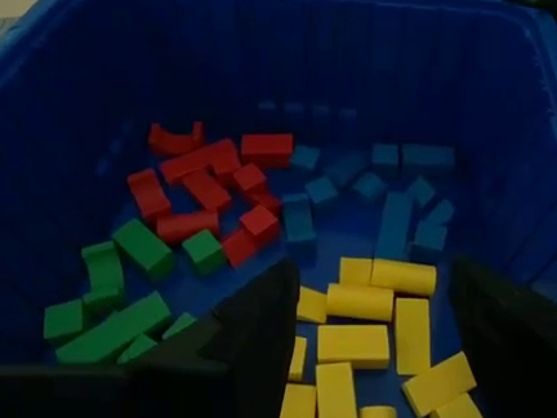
**Question:** Report the distance the red block near (143, 181) lies ahead of the fingertips along the gripper's heading. Give it in centimetres. Round it.
**Answer:** Approx. 35cm.

**Question:** How far forward must the end effector still travel before its fingertips draw even with the green block near (143, 245)? Give it in centimetres. Round it.
**Answer:** 27cm from the fingertips.

**Question:** Does the red block near (143, 181) sit on the left-hand side of the gripper in this picture?
**Answer:** yes

**Question:** For the next grasp on the green block near (143, 245), shift left or shift right?
**Answer:** Left, that's it.

